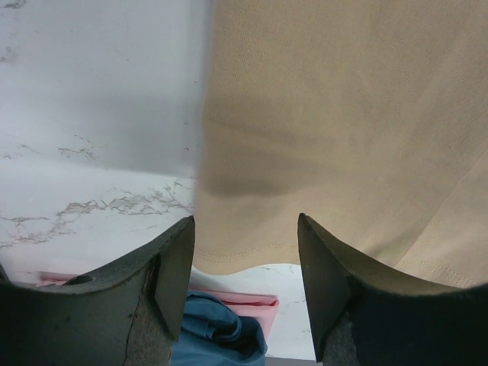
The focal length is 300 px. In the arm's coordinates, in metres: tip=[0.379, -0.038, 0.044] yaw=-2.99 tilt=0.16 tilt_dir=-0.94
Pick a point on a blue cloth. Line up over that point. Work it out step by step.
Blue cloth: at (217, 337)
Going straight down, the gripper lands at: (249, 179)
Offset right in the image ≈ -0.026 m
Offset up in the image ≈ -0.152 m
Image right, in the arm's axes = (cos(yaw), sin(yaw)) = (cos(-2.99), sin(-2.99)) = (-0.989, -0.151)
Image up, in the arm's axes = (-sin(yaw), cos(yaw)) = (0.151, -0.989)
Move = offset right × image right + offset up × image up = -0.026 × (-0.989, -0.151) + (-0.152) × (0.151, -0.989) = (0.003, 0.154) m
New position = tip + move = (0.379, -0.038) + (0.003, 0.154) = (0.382, 0.116) m
Distance to move = √(0.003² + 0.154²) = 0.154 m
Lined up already (within 0.02 m)? 0.154 ≥ 0.02, so no
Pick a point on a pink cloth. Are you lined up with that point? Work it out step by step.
Pink cloth: at (258, 306)
Going straight down, the gripper lands at: (249, 179)
Offset right in the image ≈ 0.007 m
Offset up in the image ≈ -0.141 m
Image right, in the arm's axes = (cos(yaw), sin(yaw)) = (cos(-2.99), sin(-2.99)) = (-0.989, -0.151)
Image up, in the arm's axes = (-sin(yaw), cos(yaw)) = (0.151, -0.989)
Move = offset right × image right + offset up × image up = 0.007 × (-0.989, -0.151) + (-0.141) × (0.151, -0.989) = (-0.028, 0.138) m
New position = tip + move = (0.379, -0.038) + (-0.028, 0.138) = (0.351, 0.100) m
Distance to move = √((-0.028)² + 0.138²) = 0.141 m
Lined up (within 0.02 m)? 0.141 ≥ 0.02, so no
